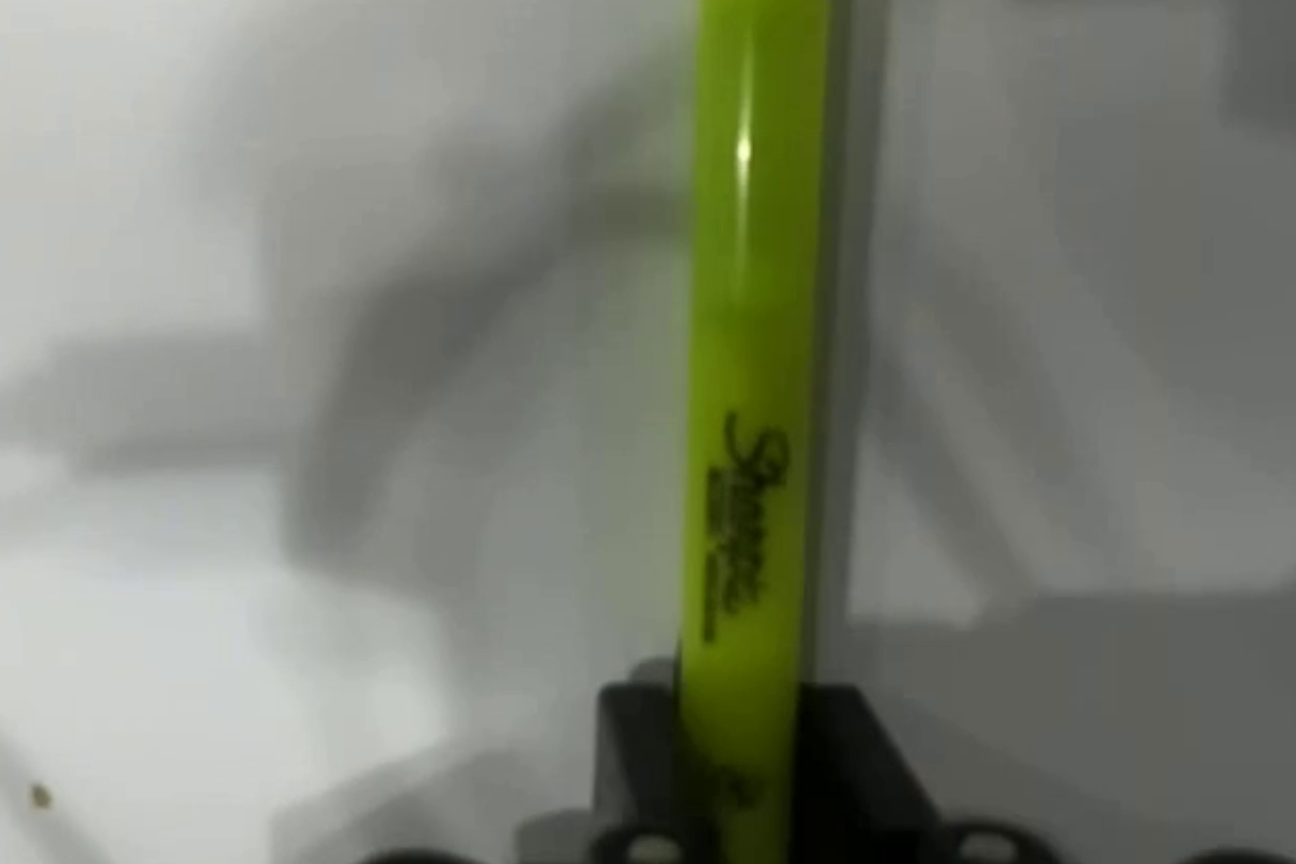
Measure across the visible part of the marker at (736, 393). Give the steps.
Physical size ≈ 1.3 cm
Endpoints: (688, 392), (816, 396)
Size in pixels = √((816 − 688)² + (396 − 392)²) = 128 px
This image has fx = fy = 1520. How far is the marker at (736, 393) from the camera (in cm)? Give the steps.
Depth = focal length × physical size ÷ size in pixels = 1520 × 1.3 ÷ 128 = 15.4 cm
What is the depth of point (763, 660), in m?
0.155
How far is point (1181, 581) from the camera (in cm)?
16.7
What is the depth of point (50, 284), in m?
0.161
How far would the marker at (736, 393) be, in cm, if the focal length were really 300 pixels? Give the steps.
Depth = focal length × physical size ÷ size in pixels = 300 × 1.3 ÷ 128 = 3.0 cm
